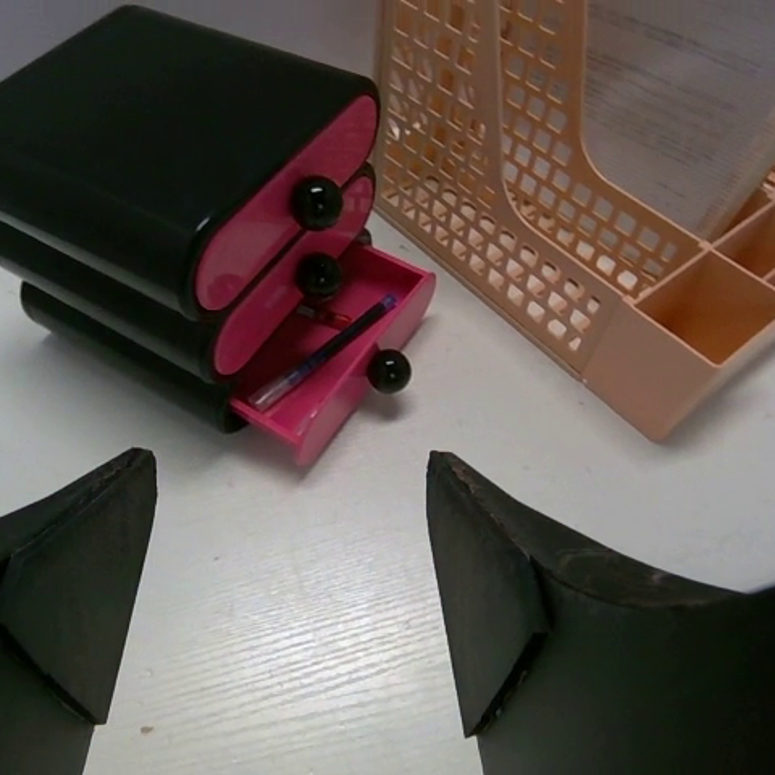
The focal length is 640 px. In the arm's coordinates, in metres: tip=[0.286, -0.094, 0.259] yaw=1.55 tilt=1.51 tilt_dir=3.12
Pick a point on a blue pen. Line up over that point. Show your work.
Blue pen: pixel (281, 386)
Spot straight below the gripper: (307, 685)
Gap right in the picture ~ -0.020 m
Gap up in the picture ~ 0.189 m
Picture right, in the arm's axes = (cos(yaw), sin(yaw)) = (cos(1.55), sin(1.55)) = (0.021, 1.000)
Picture up, in the arm's axes = (-sin(yaw), cos(yaw)) = (-1.000, 0.021)
Move = gap right * picture right + gap up * picture up = -0.020 * (0.021, 1.000) + 0.189 * (-1.000, 0.021) = (-0.189, -0.016) m
Goal = tip + move = (0.286, -0.094) + (-0.189, -0.016) = (0.097, -0.110) m
Length of the move = sqrt((-0.189)**2 + (-0.016)**2) = 0.190 m
Lined up already (within 0.02 m)? 0.190 >= 0.02, so no
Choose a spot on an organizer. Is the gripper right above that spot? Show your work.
Organizer: pixel (163, 170)
Spot straight below the gripper: (307, 685)
Gap right in the picture ~ -0.073 m
Gap up in the picture ~ 0.213 m
Picture right, in the arm's axes = (cos(yaw), sin(yaw)) = (cos(1.55), sin(1.55)) = (0.021, 1.000)
Picture up, in the arm's axes = (-sin(yaw), cos(yaw)) = (-1.000, 0.021)
Move = gap right * picture right + gap up * picture up = -0.073 * (0.021, 1.000) + 0.213 * (-1.000, 0.021) = (-0.215, -0.069) m
Goal = tip + move = (0.286, -0.094) + (-0.215, -0.069) = (0.071, -0.163) m
Length of the move = sqrt((-0.215)**2 + (-0.069)**2) = 0.226 m
Lined up (within 0.02 m)? 0.226 >= 0.02, so no
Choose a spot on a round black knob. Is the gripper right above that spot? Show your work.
Round black knob: pixel (317, 202)
Spot straight below the gripper: (307, 685)
Gap right in the picture ~ 0.006 m
Gap up in the picture ~ 0.214 m
Picture right, in the arm's axes = (cos(yaw), sin(yaw)) = (cos(1.55), sin(1.55)) = (0.021, 1.000)
Picture up, in the arm's axes = (-sin(yaw), cos(yaw)) = (-1.000, 0.021)
Move = gap right * picture right + gap up * picture up = 0.006 * (0.021, 1.000) + 0.214 * (-1.000, 0.021) = (-0.214, 0.010) m
Goal = tip + move = (0.286, -0.094) + (-0.214, 0.010) = (0.072, -0.084) m
Length of the move = sqrt((-0.214)**2 + 0.010**2) = 0.214 m
Lined up (within 0.02 m)? 0.214 >= 0.02, so no
